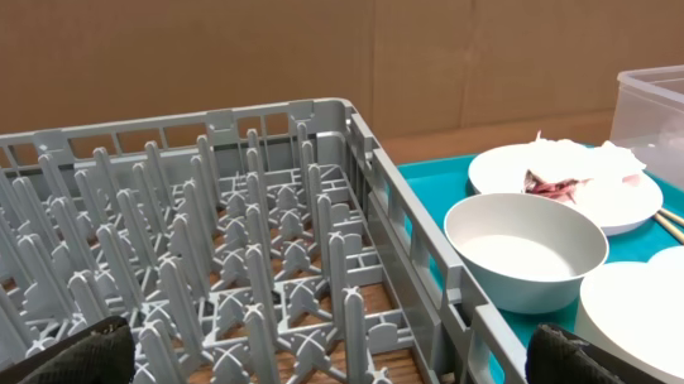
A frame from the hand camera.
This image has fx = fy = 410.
Prompt: Length of the straight line joining point x=421, y=97 and point x=73, y=58? (Unit: millimeters)
Response: The vector from point x=421, y=97 to point x=73, y=58 has a length of 464 mm.

Prompt: Length of the straight line joining point x=315, y=257 and point x=226, y=91? (Unit: millimeters)
Response: The vector from point x=315, y=257 to point x=226, y=91 has a length of 290 mm.

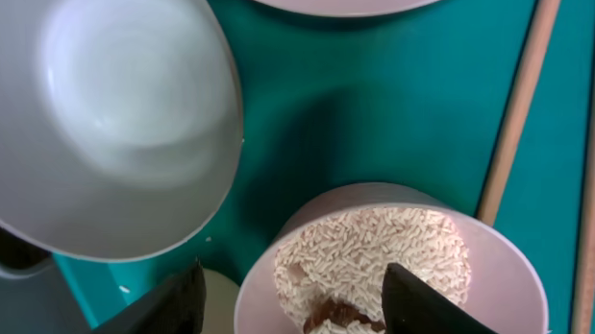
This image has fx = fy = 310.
Prompt: Length of the straight line joining point x=252, y=94 and point x=86, y=48? (Unit: millimeters)
Response: The vector from point x=252, y=94 to point x=86, y=48 has a length of 75 mm.

Prompt: Length of the straight line joining point x=109, y=235 and point x=282, y=255? (Unit: millimeters)
Response: The vector from point x=109, y=235 to point x=282, y=255 has a length of 78 mm.

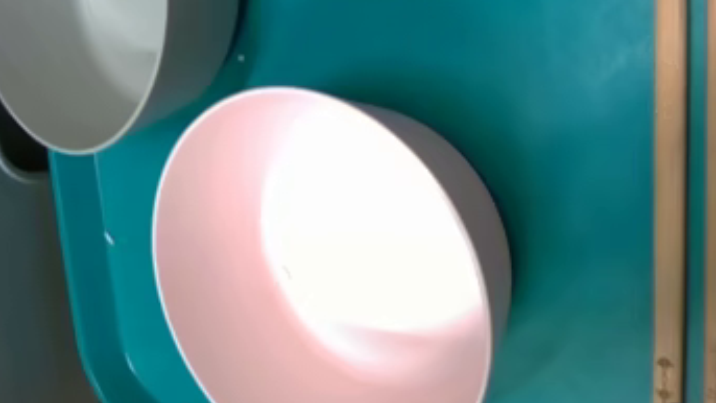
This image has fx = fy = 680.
Prompt: Length of the straight line joining point x=264, y=358 and point x=460, y=259? (Unit: millimeters)
Response: The vector from point x=264, y=358 to point x=460, y=259 has a length of 79 mm.

Prompt: Length of the straight line joining point x=330, y=282 and point x=351, y=122? (Unit: millimeters)
Response: The vector from point x=330, y=282 to point x=351, y=122 has a length of 60 mm.

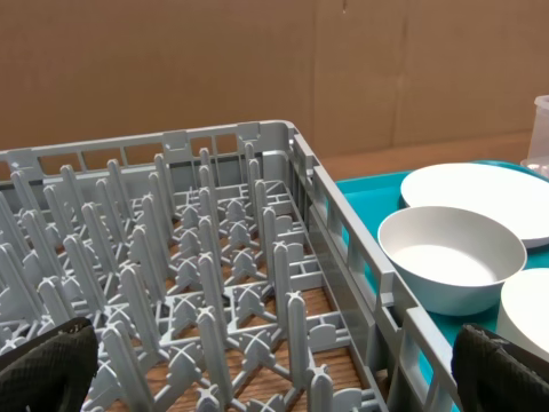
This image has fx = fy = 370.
Prompt: Length of the straight line joining point x=329, y=347 and point x=427, y=50? (Unit: millimeters)
Response: The vector from point x=329, y=347 to point x=427, y=50 has a length of 498 mm.

Prompt: Length of the straight line joining point x=351, y=386 and point x=490, y=370? (Unit: millimeters)
Response: The vector from point x=351, y=386 to point x=490, y=370 has a length of 210 mm.

